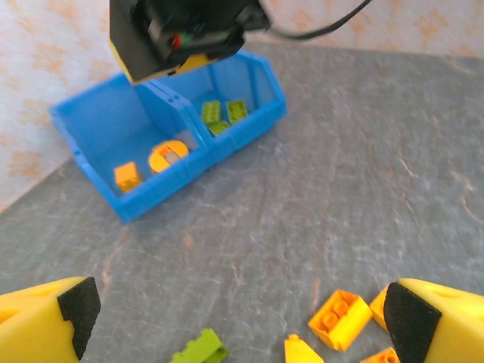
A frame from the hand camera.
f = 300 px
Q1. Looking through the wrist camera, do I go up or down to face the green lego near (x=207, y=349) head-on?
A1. Camera frame says down.

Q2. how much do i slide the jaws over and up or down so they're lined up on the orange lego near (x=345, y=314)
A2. Slide 9.2 cm to the right and 14.9 cm down.

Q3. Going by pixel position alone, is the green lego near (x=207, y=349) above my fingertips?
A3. No.

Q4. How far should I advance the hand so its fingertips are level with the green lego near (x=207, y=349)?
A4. Something like 10.5 cm.

